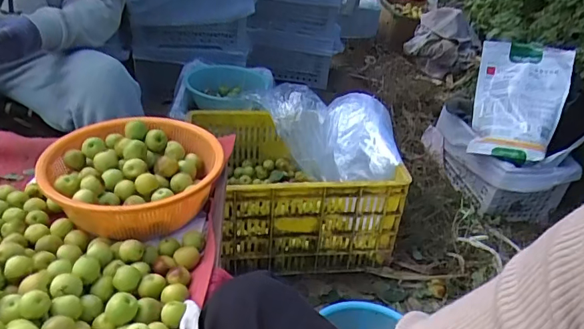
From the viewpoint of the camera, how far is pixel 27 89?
3.939 ft

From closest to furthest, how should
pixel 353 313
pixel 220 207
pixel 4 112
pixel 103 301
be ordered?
1. pixel 103 301
2. pixel 220 207
3. pixel 353 313
4. pixel 4 112

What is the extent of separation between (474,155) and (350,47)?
110.1 cm

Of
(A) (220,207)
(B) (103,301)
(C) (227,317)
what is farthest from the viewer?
(A) (220,207)

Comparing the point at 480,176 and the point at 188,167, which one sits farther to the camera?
the point at 480,176

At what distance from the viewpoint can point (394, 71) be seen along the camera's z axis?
2171mm

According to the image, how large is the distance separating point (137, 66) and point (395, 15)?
126.3cm

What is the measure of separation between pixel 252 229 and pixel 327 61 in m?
1.309

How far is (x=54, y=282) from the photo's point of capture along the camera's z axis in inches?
22.62

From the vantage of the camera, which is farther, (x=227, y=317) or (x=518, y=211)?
(x=518, y=211)

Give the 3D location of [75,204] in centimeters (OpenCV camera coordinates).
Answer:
(-29.3, 5.5, 65.0)

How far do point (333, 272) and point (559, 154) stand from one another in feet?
2.607

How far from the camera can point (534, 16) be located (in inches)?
78.88

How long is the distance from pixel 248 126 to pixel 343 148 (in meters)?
0.287

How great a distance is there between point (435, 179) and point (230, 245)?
2.710 feet

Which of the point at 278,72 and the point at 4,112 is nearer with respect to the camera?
the point at 4,112

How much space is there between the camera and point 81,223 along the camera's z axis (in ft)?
2.318

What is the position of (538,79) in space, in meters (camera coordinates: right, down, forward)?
(0.759, -0.262, 1.447)

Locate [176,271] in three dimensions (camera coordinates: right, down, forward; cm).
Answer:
(-15.5, 14.3, 63.9)

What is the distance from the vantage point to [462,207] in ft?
4.871

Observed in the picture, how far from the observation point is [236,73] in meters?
1.824

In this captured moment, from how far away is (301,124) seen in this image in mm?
1303

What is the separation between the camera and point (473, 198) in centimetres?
158.6
